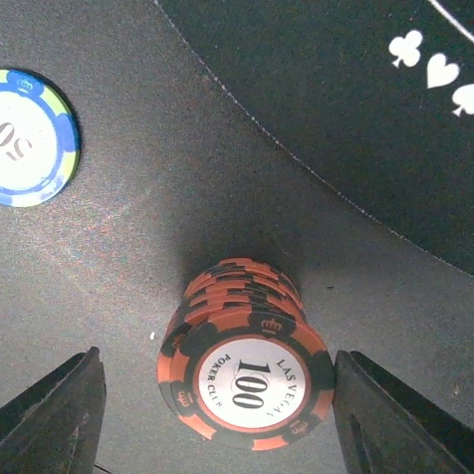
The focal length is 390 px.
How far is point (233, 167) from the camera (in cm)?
11.6
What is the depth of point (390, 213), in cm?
11.4
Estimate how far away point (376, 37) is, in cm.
10.1
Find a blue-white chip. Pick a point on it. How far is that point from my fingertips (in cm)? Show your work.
Where the fingertips would meet: pixel (218, 371), depth ≈ 9.6 cm
Blue-white chip: pixel (13, 134), depth ≈ 11.5 cm
Ahead = object depth - fingertip depth = 11.5 - 9.6 = 1.9 cm
Right of the fingertips ≈ -6.0 cm
Down from the fingertips ≈ -6.3 cm
Distance = √(ahead² + right² + down²) = √(1.9² + (-6.0)² + (-6.3)²) = 8.9 cm
